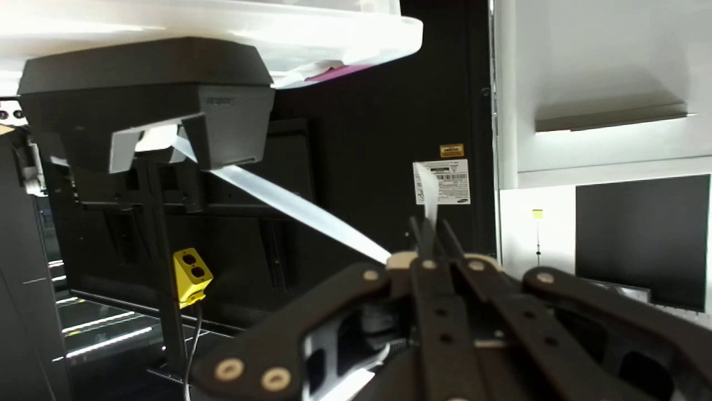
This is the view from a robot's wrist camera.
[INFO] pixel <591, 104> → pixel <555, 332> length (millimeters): 1028
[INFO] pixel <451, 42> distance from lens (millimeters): 614
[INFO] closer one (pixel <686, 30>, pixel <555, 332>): pixel <555, 332>
